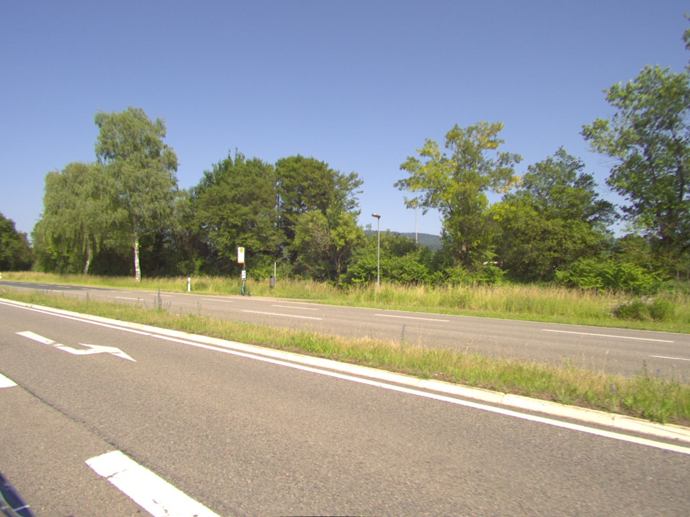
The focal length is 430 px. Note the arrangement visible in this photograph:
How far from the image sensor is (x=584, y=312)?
17235 millimetres

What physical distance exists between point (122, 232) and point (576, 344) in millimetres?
43928

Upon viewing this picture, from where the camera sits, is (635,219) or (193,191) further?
(193,191)

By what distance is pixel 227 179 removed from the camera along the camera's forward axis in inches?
1937

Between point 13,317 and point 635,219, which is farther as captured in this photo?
point 635,219

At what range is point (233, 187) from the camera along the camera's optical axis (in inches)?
1685

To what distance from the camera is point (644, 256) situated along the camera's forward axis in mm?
25452

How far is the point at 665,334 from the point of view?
13.6 metres

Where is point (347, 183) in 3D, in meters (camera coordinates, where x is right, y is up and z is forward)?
(0.20, 7.20, 42.72)

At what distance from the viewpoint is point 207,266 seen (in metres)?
51.2

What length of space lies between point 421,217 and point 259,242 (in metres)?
17.2

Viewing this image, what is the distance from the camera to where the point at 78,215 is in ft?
161

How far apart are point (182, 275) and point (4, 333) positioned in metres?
43.9

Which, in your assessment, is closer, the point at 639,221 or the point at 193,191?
the point at 639,221

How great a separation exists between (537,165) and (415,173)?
860cm

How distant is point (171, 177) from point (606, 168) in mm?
37893

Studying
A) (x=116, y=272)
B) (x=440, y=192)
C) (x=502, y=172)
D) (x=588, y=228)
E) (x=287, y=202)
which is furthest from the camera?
(x=116, y=272)

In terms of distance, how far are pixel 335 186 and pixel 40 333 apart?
32.4m

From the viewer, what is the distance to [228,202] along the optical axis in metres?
43.2

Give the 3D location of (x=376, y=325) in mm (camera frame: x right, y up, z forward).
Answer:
(965, -2019, 13313)

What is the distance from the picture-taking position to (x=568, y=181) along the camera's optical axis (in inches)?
1143

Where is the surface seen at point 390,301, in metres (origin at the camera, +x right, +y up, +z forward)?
(2.30, -2.15, 22.20)

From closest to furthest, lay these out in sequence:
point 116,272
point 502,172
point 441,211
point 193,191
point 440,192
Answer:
point 502,172, point 441,211, point 440,192, point 193,191, point 116,272
